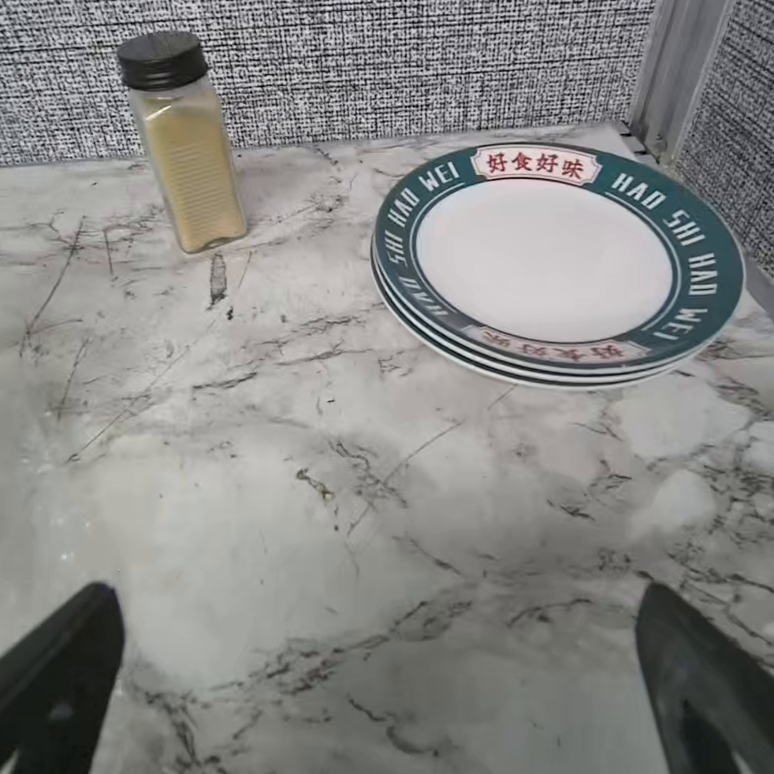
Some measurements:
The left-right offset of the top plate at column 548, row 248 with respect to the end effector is 9.6 centimeters right.
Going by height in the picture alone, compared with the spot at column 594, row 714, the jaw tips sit higher.
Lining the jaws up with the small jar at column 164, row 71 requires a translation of 10.9 centimeters left and 7.3 centimeters up.
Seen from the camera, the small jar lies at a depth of 26.2 centimeters.
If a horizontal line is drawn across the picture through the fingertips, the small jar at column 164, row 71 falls above it.
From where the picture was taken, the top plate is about 30.8 centimeters away.
